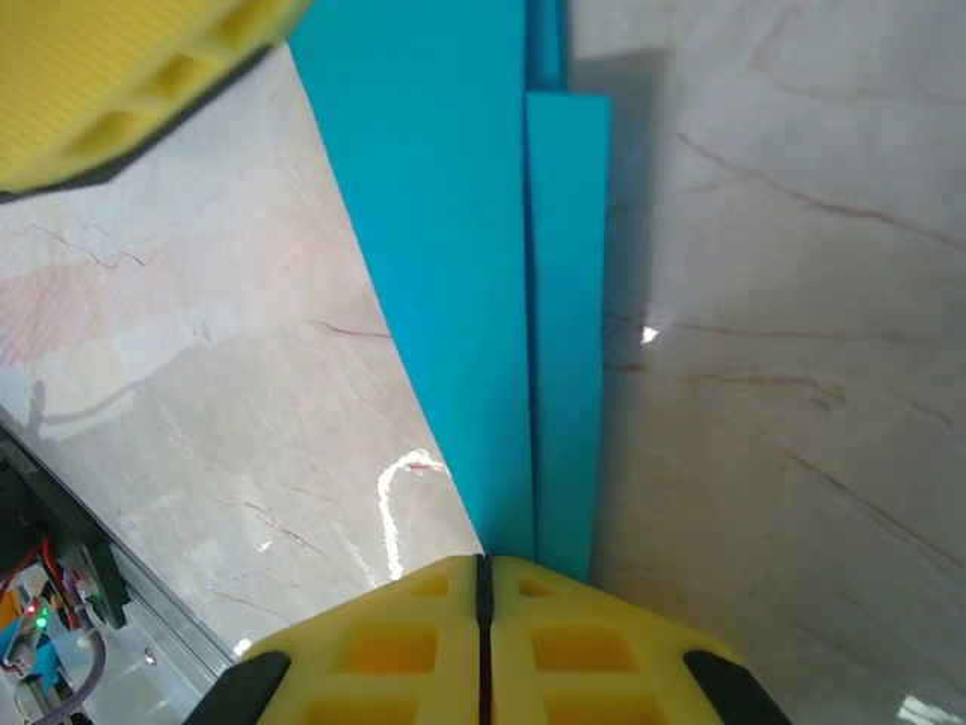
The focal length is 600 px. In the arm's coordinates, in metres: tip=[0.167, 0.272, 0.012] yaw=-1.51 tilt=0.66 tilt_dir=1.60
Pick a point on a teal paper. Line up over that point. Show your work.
Teal paper: pixel (568, 127)
Going straight down, the gripper lands at: (506, 567)
Error right in the picture: about 0.010 m
Error up in the picture: about 0.068 m
Picture right, in the arm's axes = (cos(yaw), sin(yaw)) = (cos(-1.51), sin(-1.51)) = (0.061, -0.998)
Picture up, in the arm's axes = (-sin(yaw), cos(yaw)) = (0.998, 0.061)
Move = error right * picture right + error up * picture up = 0.010 * (0.061, -0.998) + 0.068 * (0.998, 0.061) = (0.068, -0.006) m
New position = tip + move = (0.167, 0.272) + (0.068, -0.006) = (0.235, 0.266) m
Length of the move = sqrt(0.068^2 + (-0.006)^2) = 0.068 m
Already lined up (within 0.02 m)? 0.068 >= 0.02, so no
